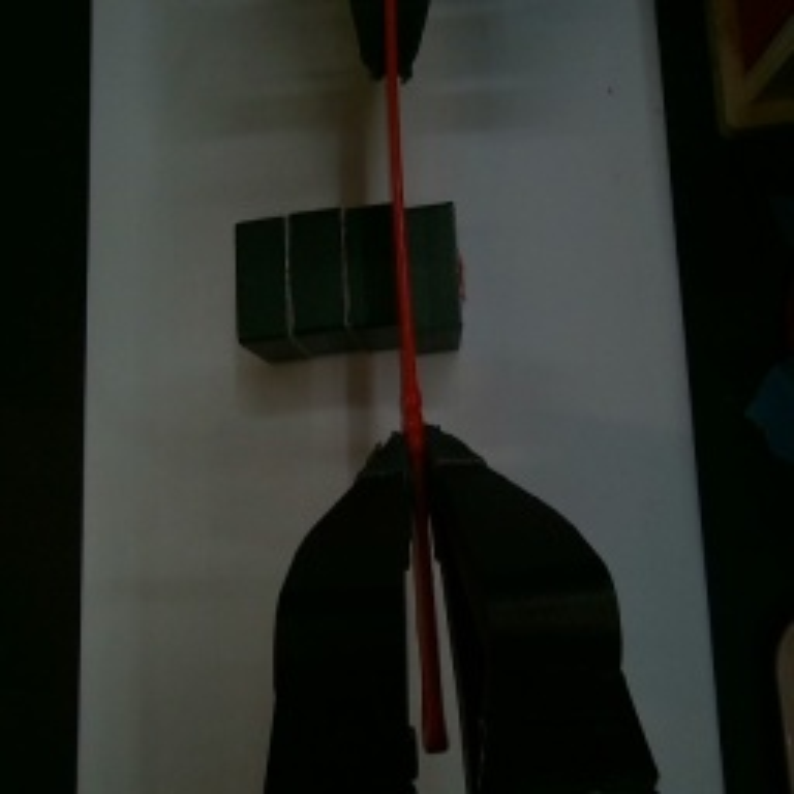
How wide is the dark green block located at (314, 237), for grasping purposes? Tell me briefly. About 1.6 centimeters.
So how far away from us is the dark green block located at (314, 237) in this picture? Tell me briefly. 15.8 centimeters, roughly.
